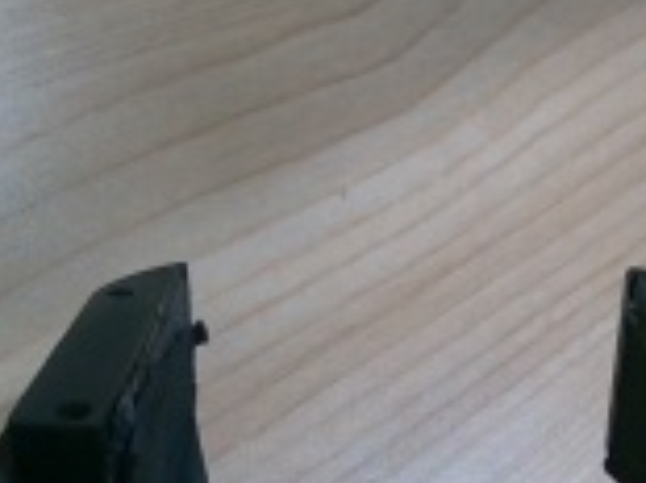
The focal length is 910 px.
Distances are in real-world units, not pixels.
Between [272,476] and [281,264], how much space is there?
3.4 centimetres

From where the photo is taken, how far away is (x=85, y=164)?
13.4 cm

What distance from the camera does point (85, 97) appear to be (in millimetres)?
136

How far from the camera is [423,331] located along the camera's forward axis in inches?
6.28

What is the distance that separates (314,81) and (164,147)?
0.03 m

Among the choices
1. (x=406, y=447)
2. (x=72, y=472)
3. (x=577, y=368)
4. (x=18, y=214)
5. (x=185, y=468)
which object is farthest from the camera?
(x=577, y=368)

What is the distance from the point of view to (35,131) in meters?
0.13

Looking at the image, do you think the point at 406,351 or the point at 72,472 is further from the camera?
the point at 406,351

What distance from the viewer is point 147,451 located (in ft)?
0.27

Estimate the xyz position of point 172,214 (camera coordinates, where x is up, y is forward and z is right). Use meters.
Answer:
(0.004, 0.140, -0.023)

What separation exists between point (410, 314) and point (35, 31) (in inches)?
2.98

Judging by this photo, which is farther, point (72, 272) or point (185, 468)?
point (72, 272)

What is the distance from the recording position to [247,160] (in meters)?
0.15

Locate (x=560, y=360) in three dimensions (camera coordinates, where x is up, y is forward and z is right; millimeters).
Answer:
(-23, 174, 46)

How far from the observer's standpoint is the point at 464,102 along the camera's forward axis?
17.0 cm

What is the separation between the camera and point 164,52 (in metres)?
0.14

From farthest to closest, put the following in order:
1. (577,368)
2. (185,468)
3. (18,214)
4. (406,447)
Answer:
(577,368), (406,447), (18,214), (185,468)

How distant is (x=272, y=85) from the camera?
0.15 m

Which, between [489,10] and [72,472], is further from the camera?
[489,10]

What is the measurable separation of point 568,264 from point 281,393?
6.7cm

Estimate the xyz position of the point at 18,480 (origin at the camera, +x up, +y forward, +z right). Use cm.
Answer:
(-2.0, 7.3, -2.5)

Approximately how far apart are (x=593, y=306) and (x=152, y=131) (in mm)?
94
